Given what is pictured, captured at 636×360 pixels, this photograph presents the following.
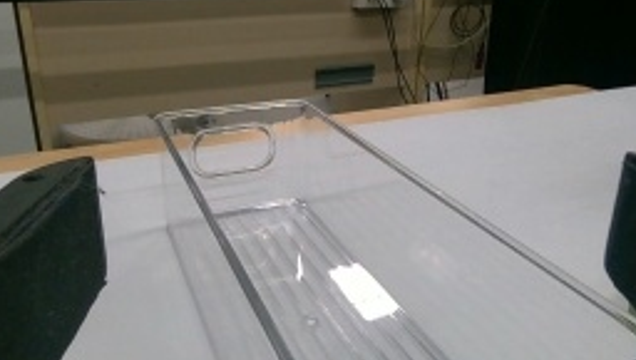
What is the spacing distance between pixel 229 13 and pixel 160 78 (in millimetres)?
262

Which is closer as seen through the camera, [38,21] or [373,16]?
[38,21]

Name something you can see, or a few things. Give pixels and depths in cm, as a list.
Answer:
- tray [391,304]: 28.3 cm

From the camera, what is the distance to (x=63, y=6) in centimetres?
127.2

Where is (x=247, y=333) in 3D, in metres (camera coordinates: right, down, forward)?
(-0.025, 0.053, 0.189)

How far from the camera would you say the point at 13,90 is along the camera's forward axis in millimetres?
1274

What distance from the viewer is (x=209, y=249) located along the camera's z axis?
0.706 ft

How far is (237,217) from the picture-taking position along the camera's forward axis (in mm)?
360

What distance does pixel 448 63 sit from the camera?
1.818 metres

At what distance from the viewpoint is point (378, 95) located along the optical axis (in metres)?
1.779

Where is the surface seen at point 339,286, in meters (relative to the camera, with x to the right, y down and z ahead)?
(0.011, 0.057, 0.294)

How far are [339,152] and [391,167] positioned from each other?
2.12 inches

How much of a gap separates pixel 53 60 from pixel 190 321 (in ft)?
4.159

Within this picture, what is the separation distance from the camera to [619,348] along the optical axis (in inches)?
6.61

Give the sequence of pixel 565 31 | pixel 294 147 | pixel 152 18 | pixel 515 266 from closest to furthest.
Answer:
pixel 515 266 < pixel 294 147 < pixel 152 18 < pixel 565 31

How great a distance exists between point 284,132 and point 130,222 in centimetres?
11.7

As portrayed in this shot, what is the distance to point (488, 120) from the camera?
1.811 ft

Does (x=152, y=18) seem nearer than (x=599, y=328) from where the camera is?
No
